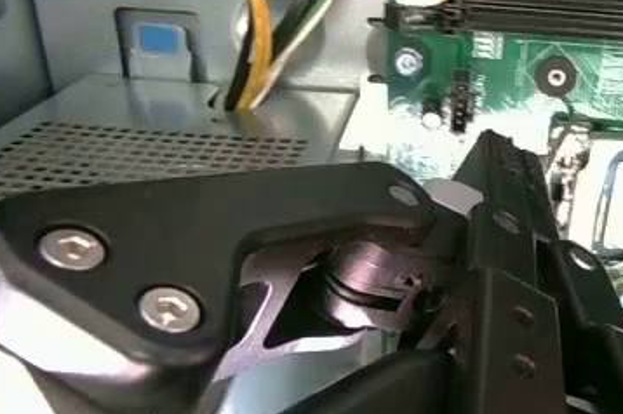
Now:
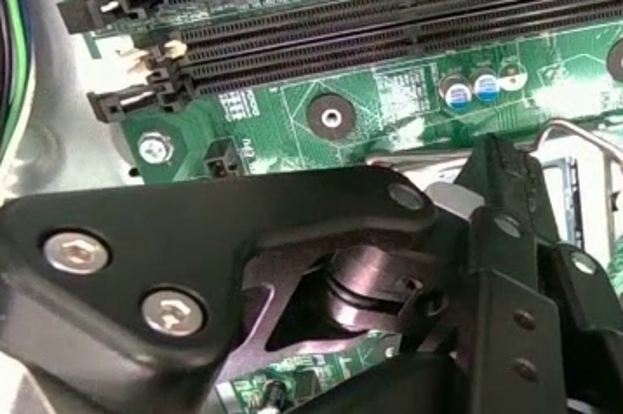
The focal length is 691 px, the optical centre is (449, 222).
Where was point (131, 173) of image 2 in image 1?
[371, 79]
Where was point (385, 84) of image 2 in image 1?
[609, 62]
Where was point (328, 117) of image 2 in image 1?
[553, 76]
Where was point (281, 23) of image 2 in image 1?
out of view
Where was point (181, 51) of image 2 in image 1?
out of view
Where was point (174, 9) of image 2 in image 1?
out of view
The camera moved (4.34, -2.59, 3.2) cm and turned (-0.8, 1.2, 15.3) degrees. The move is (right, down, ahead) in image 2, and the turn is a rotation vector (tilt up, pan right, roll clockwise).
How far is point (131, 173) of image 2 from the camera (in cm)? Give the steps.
Match in image 1: (371, 79)
Lens distortion: small
With the camera's turn undone = (371, 79) rotated by (0.8, -1.2, -15.3) degrees = (320, 96)
Shift in x = 320 − 131 = 189 px
Pixels from centre = 320 − 449 = -129 px
Depth = (focal length × move right − pixels from centre × move ahead) / shift = (691 × 4.34 − (-129) × 3.2) / 189 = (2998.94 − (-412.8)) / 189 = 3411.74 / 189 = 18.1 cm
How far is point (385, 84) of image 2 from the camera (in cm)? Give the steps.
Match in image 1: (609, 62)
Lens distortion: small
With the camera's turn undone = (609, 62) rotated by (0.8, -1.2, -15.3) degrees = (546, 18)
Shift in x = 546 − 385 = 161 px
Pixels from centre = 546 − 449 = 97 px
Depth = (focal length × move right − pixels from centre × move ahead) / shift = (691 × 4.34 − 97 × 3.2) / 161 = (2998.94 − 310.4) / 161 = 2688.54 / 161 = 16.7 cm
